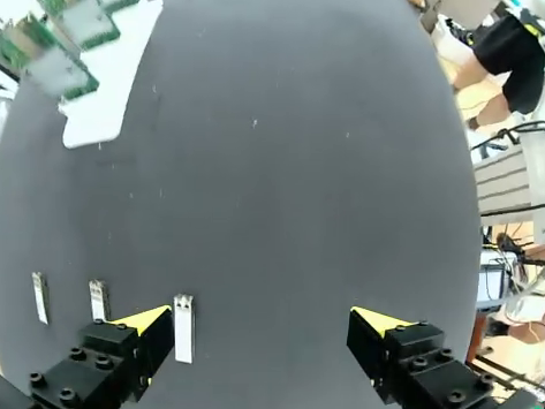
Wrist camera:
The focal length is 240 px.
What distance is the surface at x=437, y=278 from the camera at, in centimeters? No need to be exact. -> 18 centimeters.
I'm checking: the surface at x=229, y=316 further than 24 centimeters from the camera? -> No.
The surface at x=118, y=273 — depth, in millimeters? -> 169 millimeters.
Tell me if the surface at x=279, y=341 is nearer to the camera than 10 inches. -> Yes.
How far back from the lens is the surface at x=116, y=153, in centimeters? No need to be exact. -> 19 centimeters.
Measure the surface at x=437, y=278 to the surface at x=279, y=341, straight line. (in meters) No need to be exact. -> 0.15 meters.
